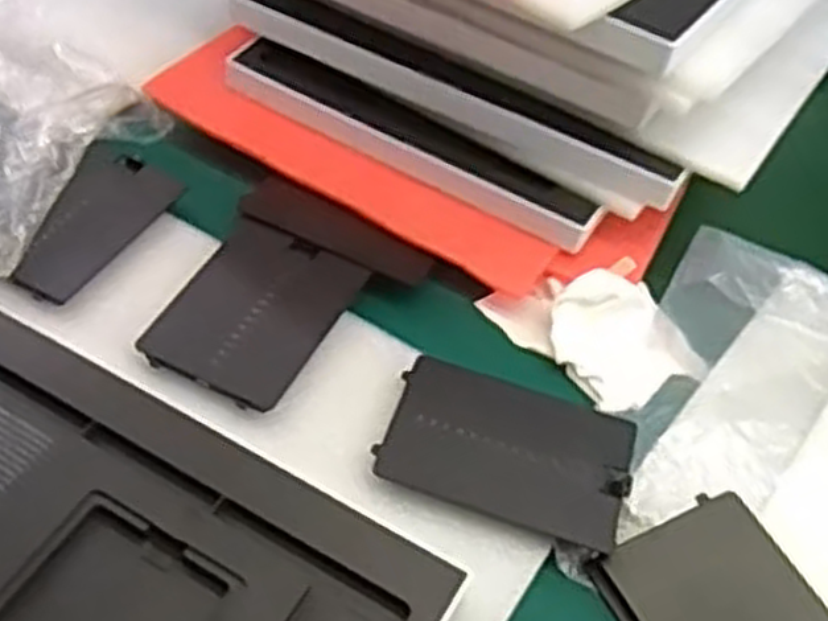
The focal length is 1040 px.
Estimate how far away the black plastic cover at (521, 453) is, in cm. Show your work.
Opposite edges: (392, 415), (627, 491)
Actual span ≈ 12.5 cm
Apparent span = √((627 − 392)² + (491 − 415)²) = 247 px
Depth = focal length × actual span / apparent span = 1040 × 12.5 / 247 = 52.6 cm
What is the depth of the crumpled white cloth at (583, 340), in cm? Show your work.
Opposite edges: (475, 302), (707, 370)
Actual span ≈ 13.6 cm
Apparent span = √((707 − 475)² + (370 − 302)²) = 242 px
Depth = focal length × actual span / apparent span = 1040 × 13.6 / 242 = 58.4 cm
